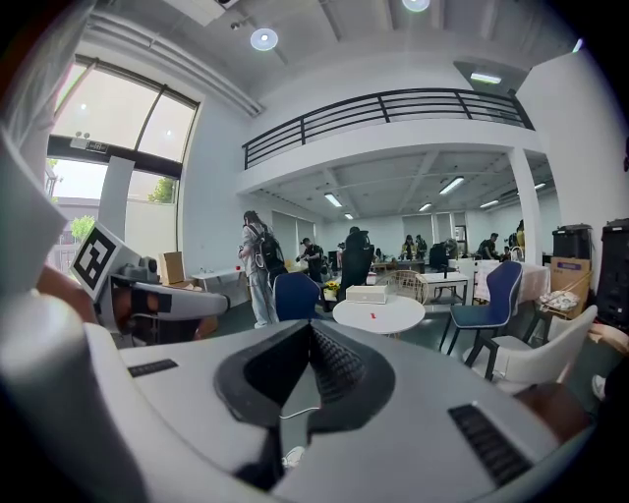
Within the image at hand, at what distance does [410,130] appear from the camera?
1554mm

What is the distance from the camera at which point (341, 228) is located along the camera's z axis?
17.452 ft

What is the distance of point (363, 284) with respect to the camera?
1398mm

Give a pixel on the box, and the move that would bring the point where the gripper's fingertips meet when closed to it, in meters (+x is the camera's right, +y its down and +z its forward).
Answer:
(366, 293), offset (0.327, 0.211, 0.736)

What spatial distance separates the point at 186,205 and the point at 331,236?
4487 millimetres

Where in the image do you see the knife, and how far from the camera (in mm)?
(372, 315), 683 mm

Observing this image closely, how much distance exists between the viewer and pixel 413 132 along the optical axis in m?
1.544

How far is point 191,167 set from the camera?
2007 mm

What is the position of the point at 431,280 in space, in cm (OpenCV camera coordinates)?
(159.3, 41.8, 165.2)

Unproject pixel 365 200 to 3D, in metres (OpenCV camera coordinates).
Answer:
(1.777, -1.645, 4.752)

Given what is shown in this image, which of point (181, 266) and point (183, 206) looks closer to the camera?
point (181, 266)

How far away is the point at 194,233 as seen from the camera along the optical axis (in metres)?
2.150

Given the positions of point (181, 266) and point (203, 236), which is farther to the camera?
point (203, 236)

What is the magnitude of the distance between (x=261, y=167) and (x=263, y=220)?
1502 mm

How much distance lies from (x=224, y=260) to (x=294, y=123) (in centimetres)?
315.3

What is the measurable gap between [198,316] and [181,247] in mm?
2739

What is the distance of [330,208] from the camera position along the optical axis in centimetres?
514.7

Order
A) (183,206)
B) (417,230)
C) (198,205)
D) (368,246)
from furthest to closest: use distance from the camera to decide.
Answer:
(417,230) > (198,205) > (183,206) > (368,246)

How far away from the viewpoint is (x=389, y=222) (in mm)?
5073
